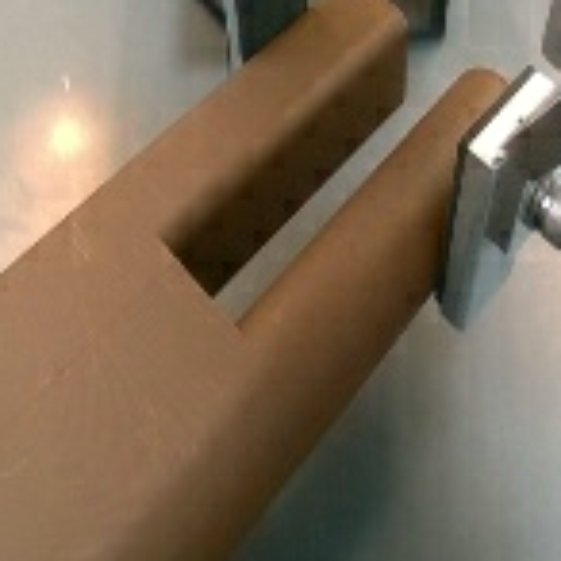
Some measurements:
> How distant is the spot at pixel x=205, y=455 from the spot at pixel x=159, y=270 in centimeters? Digits only.
3.3
> How far back from the lens is the spot at pixel x=190, y=274 in centimeters? Digits only.
13.7
> How far do you reckon the spot at pixel x=170, y=478 is from the spot at pixel x=63, y=466 in centimeters? Digits only.
1.8
> Length of the straight line joining the spot at pixel x=190, y=274 and the spot at pixel x=224, y=336 in centimeters? Digits only.
2.5
> Estimate how far from the lens the spot at pixel x=170, y=478 is. Report lengths in centimeters. Digits only.
10.4
> Tell me the distance between the camera and the spot at pixel x=186, y=555. Report lengths in centimeters. Digits only.
10.3
> How far is the spot at pixel x=63, y=466 from where the picture was taken in centimeters? Digits only.
10.4
> What's the depth of the spot at pixel x=205, y=455 in this frame in centimeters? Digits only.
10.7
